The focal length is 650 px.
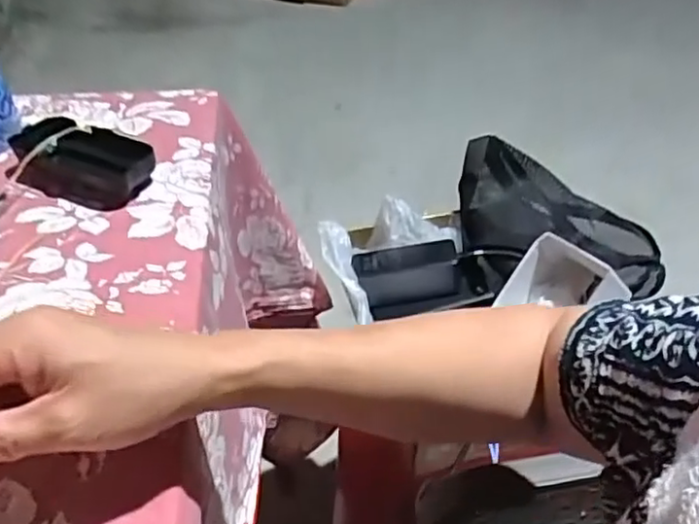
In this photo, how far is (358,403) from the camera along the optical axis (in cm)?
35.8

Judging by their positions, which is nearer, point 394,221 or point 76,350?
point 76,350

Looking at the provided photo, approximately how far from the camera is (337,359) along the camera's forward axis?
13.55 inches

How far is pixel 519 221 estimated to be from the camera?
2.815ft

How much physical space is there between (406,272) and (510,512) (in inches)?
13.69

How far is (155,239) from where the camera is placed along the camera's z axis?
505mm

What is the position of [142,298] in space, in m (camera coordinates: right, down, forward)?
(-0.134, 0.027, 0.456)

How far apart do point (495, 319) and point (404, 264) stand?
1.316ft

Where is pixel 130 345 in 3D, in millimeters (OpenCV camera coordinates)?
(-98, 40, 313)

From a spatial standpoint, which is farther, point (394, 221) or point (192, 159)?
point (394, 221)

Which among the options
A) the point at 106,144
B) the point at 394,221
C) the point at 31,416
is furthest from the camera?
the point at 394,221

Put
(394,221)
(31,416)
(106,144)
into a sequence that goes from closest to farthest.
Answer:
1. (31,416)
2. (106,144)
3. (394,221)

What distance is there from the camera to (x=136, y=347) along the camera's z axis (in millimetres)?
314

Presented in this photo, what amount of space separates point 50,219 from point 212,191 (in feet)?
0.39

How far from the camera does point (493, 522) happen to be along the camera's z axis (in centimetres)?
49.3

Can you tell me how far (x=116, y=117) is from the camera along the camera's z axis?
0.64m

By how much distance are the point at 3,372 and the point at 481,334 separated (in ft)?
0.78

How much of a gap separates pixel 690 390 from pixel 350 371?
16.8 cm

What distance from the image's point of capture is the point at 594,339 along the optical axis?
1.061 ft

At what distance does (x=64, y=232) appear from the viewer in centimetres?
51.3

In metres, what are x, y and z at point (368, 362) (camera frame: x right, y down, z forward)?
(0.012, 0.055, 0.354)

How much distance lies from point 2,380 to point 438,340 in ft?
0.70
